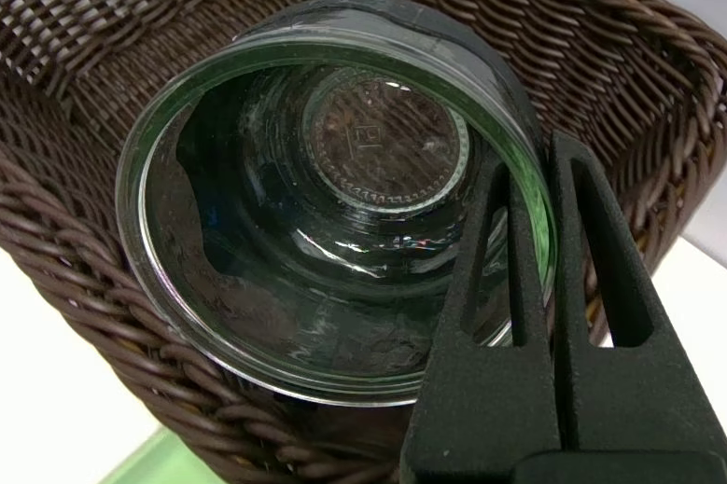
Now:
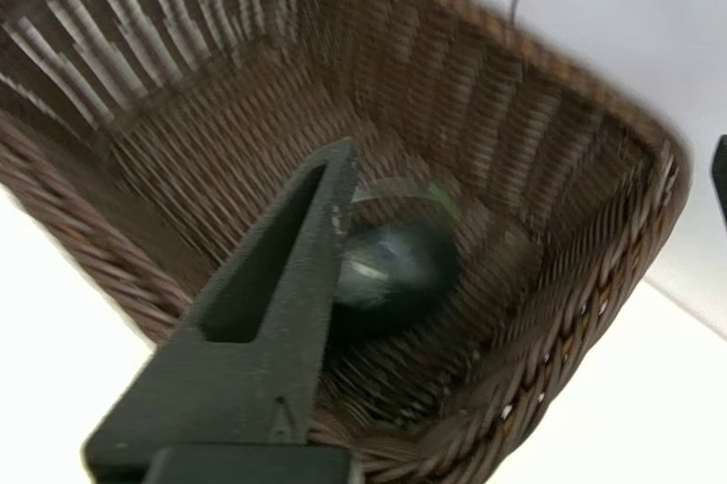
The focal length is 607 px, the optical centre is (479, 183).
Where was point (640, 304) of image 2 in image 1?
[681, 260]
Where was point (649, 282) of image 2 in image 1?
[694, 232]
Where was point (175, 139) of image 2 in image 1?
[143, 78]
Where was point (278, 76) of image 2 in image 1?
[262, 7]
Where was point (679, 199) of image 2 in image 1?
out of view
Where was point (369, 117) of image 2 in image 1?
hidden
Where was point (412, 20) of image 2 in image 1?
out of view
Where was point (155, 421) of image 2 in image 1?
on the gripper
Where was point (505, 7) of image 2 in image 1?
out of view
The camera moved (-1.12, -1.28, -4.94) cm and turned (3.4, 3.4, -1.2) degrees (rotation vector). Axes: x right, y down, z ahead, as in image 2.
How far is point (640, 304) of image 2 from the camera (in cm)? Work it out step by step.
In image 1: (681, 260)
Lens distortion: small
Without the rotation = (681, 260) rotated by (-3.4, -3.4, 1.2) degrees = (641, 299)
Shift in y = 299 - 304 = -5 px, too small to triangulate
Estimated depth ≈ 34.2 cm
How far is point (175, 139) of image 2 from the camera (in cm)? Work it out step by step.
In image 1: (143, 78)
Lens distortion: small
Without the rotation = (143, 78) rotated by (-3.4, -3.4, 1.2) degrees = (100, 104)
Shift in x = 100 - 175 = -75 px
Pixels from centre = 100 - 479 = -379 px
Depth = (focal length · move right - pixels from centre · move ahead) / shift = (607 · (-1.12) - (-379) · (-4.94)) / (-75) = (-679.84 - 1872.26) / (-75) = -2552.1 / (-75) = 34.0 cm
